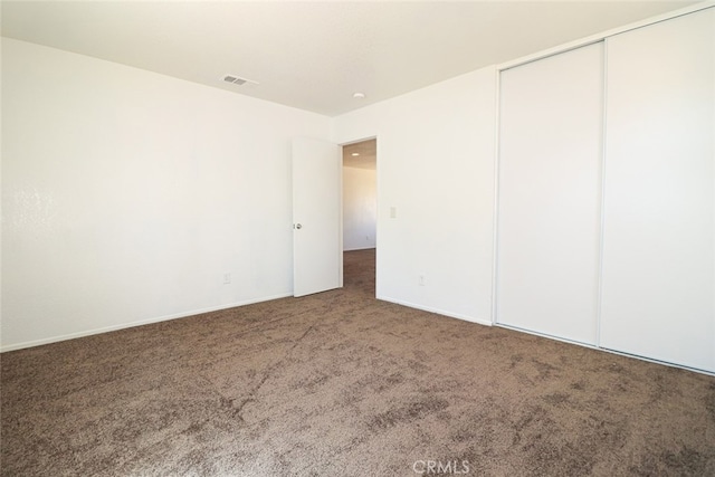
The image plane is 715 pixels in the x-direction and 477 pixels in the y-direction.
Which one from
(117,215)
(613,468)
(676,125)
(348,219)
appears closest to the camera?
(613,468)

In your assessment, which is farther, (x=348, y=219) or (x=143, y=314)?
(x=348, y=219)

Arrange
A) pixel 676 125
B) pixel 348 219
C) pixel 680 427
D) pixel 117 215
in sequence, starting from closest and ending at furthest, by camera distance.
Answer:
pixel 680 427 → pixel 676 125 → pixel 117 215 → pixel 348 219

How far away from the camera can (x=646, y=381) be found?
228 cm

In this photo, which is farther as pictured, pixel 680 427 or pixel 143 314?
pixel 143 314

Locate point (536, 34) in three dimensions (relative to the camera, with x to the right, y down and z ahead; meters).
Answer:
(1.46, -1.66, 2.72)

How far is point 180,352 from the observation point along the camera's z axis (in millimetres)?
2801

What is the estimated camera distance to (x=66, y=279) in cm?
306

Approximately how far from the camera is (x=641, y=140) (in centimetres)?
256

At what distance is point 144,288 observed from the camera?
3.48 m

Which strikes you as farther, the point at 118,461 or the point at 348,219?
the point at 348,219

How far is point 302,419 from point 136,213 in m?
2.78

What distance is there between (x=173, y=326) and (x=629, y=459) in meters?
3.66

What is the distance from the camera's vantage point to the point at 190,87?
3.72 m

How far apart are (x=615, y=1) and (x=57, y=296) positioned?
5019 mm

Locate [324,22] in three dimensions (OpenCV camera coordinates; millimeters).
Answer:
(-247, -1619, 2510)

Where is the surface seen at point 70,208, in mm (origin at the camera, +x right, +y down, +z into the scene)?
(-2625, -276, 3062)

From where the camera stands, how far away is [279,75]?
350 centimetres

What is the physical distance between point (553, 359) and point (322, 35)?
125 inches

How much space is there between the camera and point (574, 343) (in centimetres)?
295

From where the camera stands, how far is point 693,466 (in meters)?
1.53

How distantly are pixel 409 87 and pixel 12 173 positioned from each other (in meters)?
3.84

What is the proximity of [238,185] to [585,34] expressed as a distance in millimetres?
3767
